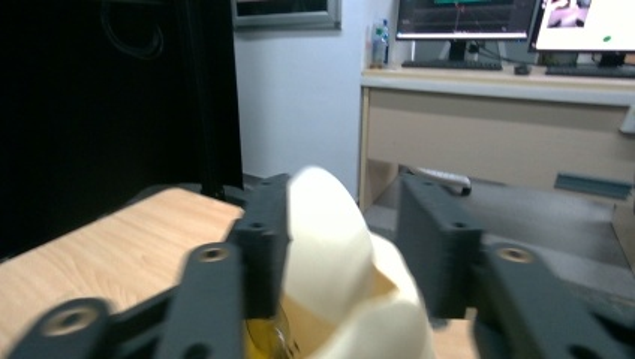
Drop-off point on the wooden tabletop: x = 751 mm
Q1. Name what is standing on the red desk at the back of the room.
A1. The desk is actually beige, and it has monitors and keyboards on it.

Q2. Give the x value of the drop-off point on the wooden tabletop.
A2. 751 mm

Q3. Is the camera more than 2 metres away from the surface at <146, 111>? Yes or no?
A3. No

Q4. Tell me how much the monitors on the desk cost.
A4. I can't tell from the photo what the monitors cost.

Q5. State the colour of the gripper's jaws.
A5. The gripper's jaws are dark grey or black.

Q6. Where along the depth axis is the surface at <86, 196>, counting from the camera?
A6. It's roughly 1.52 metres from the lens.

Q7. Pick the farther one: the spot located at <325, 240> or the surface at <71, 262>.
A7. My answer is the surface at <71, 262>.

